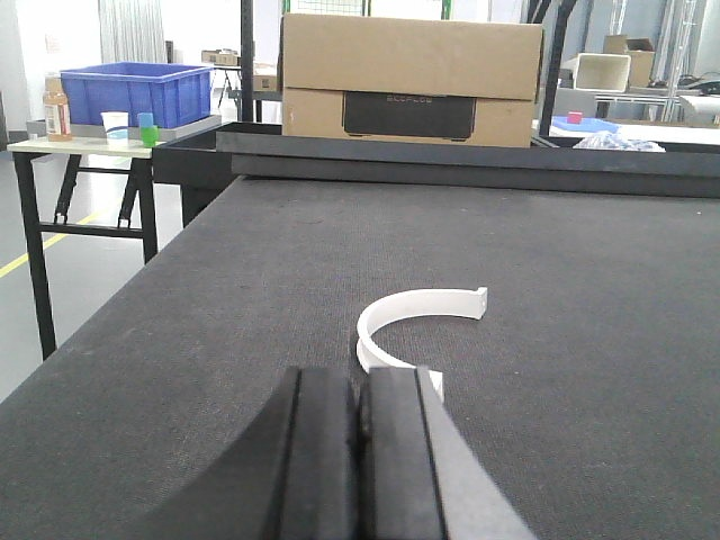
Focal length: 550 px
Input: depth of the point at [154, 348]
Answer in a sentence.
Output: That's 0.463 m.
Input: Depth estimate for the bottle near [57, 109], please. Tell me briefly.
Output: 1.562 m, roughly.
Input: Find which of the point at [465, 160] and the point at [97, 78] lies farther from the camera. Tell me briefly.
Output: Probably the point at [97, 78].
